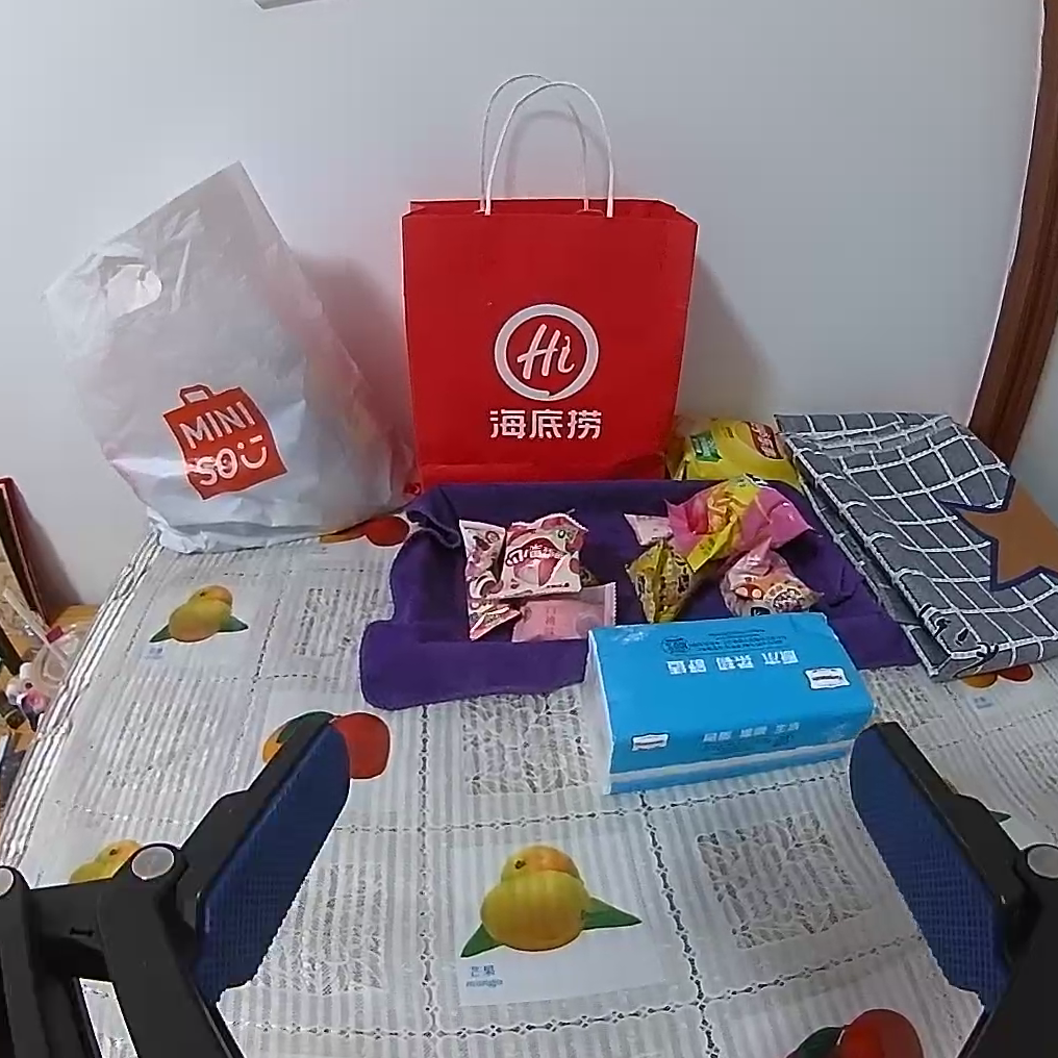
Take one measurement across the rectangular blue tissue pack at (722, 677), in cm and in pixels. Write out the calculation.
Physical span ≈ 9.3 cm
Edges: (715, 620), (736, 775)
Apparent span = √((736 − 715)² + (775 − 620)²) = 156 px
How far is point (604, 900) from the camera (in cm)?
28.9
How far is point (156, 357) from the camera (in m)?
0.383
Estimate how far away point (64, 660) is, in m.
0.423
